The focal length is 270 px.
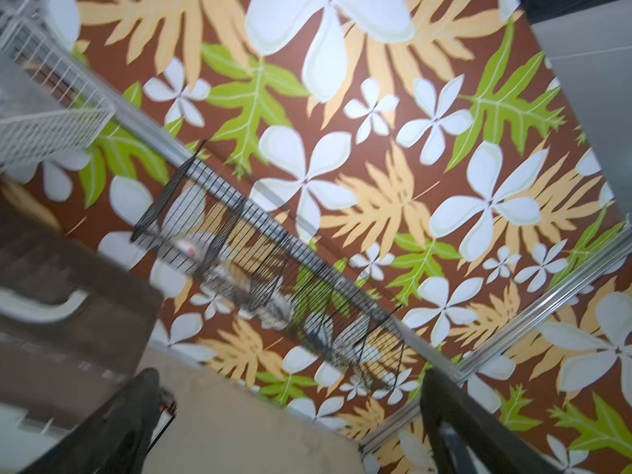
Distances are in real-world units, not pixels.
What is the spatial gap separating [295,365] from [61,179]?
66.2cm

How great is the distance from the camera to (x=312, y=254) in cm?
56.5

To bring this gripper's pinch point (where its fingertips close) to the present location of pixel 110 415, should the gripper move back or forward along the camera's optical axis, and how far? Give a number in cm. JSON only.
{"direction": "back", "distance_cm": 2.8}

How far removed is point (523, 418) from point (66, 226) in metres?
1.10

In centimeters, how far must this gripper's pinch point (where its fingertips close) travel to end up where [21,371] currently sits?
34.8

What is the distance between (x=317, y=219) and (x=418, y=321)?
0.40 m

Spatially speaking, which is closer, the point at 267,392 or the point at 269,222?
the point at 269,222

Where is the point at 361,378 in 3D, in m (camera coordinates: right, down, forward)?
(0.126, 0.377, 0.780)

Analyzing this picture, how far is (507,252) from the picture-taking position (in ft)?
2.31

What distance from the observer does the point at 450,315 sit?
2.477 feet

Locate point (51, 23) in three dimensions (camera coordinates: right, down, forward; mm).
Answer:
(-389, -295, 351)

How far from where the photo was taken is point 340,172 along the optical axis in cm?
53.4

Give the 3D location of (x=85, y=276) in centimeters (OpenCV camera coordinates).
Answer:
(-31.7, 5.0, 33.5)

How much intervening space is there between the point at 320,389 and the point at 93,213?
2.356 feet

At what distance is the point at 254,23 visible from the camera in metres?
0.41

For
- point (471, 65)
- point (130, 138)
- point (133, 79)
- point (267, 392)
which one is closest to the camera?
point (133, 79)

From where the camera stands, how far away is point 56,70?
0.35 metres

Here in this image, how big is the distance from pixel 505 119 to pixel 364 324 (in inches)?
20.48

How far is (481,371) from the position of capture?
0.82 m

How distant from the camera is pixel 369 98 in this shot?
49.2 centimetres

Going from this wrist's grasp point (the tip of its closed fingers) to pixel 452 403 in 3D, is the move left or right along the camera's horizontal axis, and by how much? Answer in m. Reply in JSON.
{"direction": "right", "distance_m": 0.049}

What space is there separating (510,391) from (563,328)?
0.20 meters

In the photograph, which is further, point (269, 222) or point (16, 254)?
point (269, 222)

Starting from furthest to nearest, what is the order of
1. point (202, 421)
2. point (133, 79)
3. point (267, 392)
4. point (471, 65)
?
point (267, 392)
point (202, 421)
point (471, 65)
point (133, 79)

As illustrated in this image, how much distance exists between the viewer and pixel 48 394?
0.27 m

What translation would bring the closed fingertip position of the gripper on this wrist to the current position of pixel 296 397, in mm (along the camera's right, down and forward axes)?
(-51, 392, 693)

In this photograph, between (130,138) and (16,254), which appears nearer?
(16,254)
